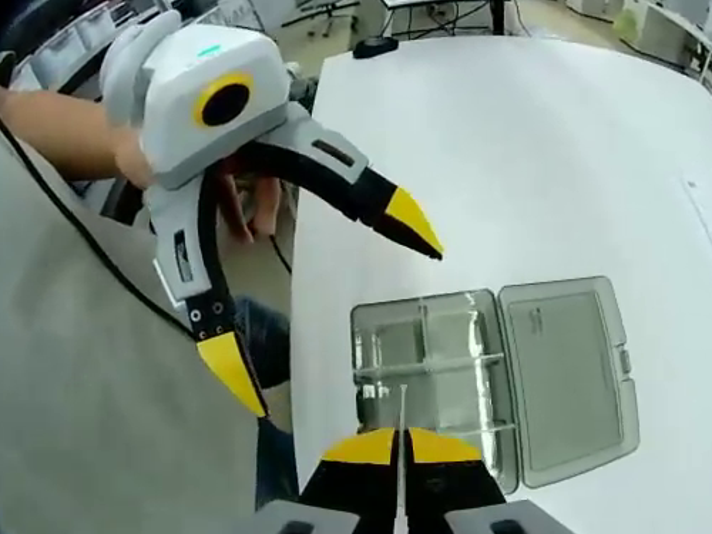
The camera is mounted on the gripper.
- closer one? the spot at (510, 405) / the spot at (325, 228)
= spot at (510, 405)
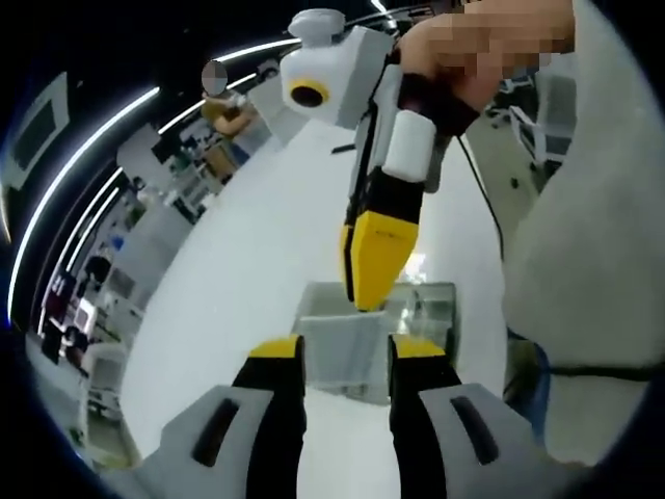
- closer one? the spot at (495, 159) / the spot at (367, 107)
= spot at (367, 107)
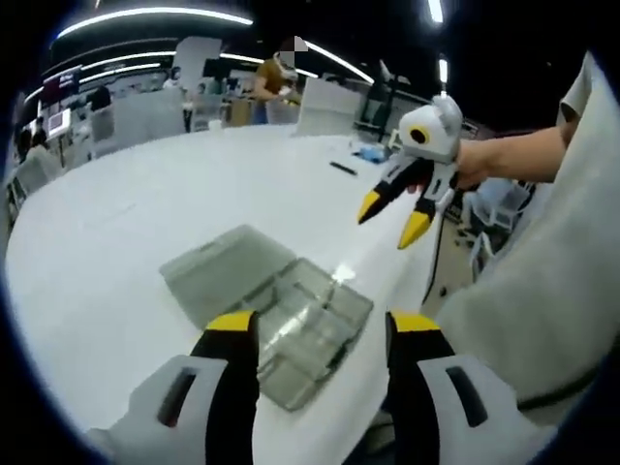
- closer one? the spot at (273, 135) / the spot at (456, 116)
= spot at (456, 116)
